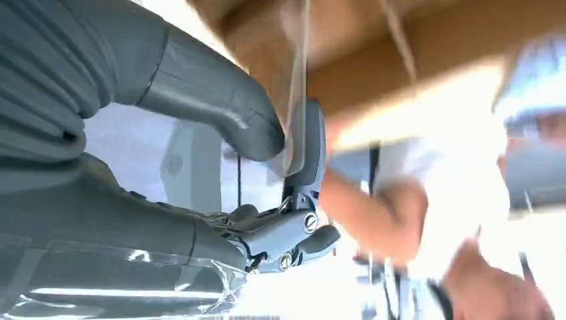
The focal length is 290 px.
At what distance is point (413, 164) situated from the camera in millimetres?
658

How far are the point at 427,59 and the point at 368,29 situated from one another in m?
0.05

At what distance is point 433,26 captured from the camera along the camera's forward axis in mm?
203

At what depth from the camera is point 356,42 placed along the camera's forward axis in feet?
0.73

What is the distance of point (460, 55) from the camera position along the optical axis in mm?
190

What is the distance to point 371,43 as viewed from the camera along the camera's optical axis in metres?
0.22

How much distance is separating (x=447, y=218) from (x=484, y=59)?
55.7cm

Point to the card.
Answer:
(298, 101)

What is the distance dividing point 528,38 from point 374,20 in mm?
94

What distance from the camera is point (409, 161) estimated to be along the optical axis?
663 millimetres

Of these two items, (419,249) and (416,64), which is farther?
(419,249)

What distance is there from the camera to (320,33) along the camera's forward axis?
21.6 cm

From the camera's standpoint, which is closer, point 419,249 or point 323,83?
point 323,83

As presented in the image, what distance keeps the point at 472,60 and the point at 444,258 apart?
0.59 metres

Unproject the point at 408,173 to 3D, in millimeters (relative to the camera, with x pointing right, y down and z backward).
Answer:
(284, 27, -656)

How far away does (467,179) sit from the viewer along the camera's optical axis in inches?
25.81

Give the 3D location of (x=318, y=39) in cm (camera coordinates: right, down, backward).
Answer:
(2.6, -9.5, -22.1)

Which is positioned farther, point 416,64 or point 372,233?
point 372,233
